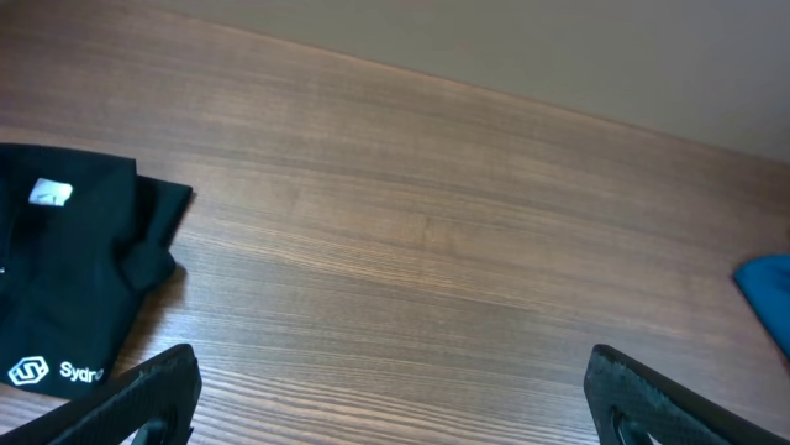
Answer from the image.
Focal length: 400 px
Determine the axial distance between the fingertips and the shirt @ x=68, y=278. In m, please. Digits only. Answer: 0.219
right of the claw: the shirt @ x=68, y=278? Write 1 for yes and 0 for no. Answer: 0
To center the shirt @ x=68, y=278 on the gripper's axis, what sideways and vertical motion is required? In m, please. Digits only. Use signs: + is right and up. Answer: (-0.286, -0.124)
